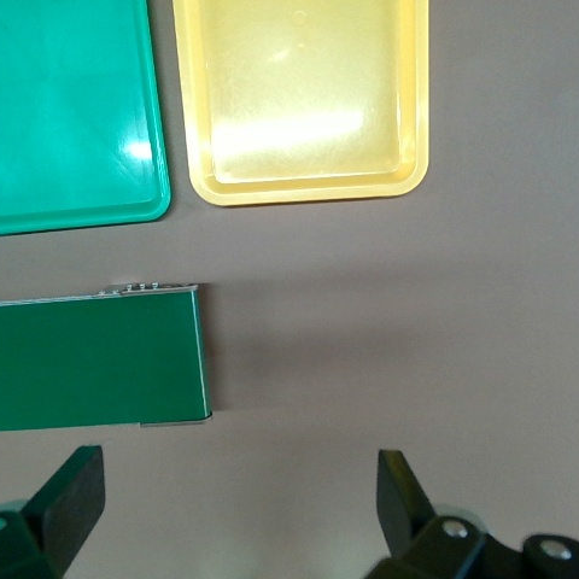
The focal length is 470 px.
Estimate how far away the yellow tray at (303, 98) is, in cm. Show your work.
True span ≈ 26.9 cm
Opposite edges: (182, 103), (428, 103)
Span in pixels = 428 − 182 = 246 px
Distance from the camera = focal length × true span ÷ span in pixels = 470 × 26.9 ÷ 246 = 51.4 cm
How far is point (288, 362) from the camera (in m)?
0.59
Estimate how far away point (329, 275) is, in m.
0.57
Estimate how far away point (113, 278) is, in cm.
57.4
